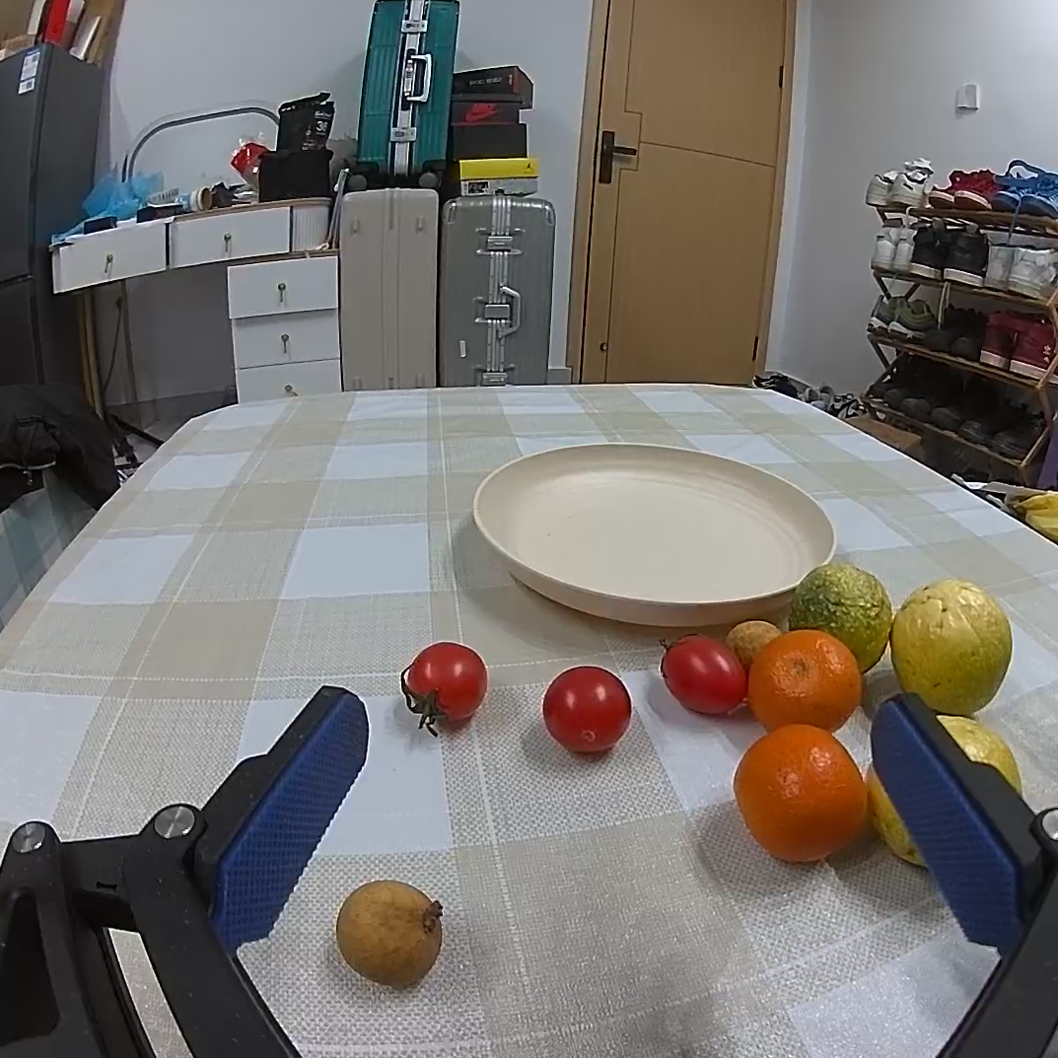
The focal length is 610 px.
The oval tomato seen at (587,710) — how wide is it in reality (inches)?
1.4 inches
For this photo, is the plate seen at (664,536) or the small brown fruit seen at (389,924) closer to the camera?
the small brown fruit
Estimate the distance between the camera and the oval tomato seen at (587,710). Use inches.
8.8 inches
